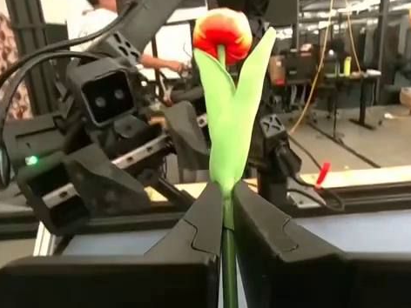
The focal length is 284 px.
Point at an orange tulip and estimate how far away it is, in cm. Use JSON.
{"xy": [223, 35], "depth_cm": 15.7}
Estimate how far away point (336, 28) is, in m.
4.368
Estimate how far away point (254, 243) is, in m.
0.074
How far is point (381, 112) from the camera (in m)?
4.586
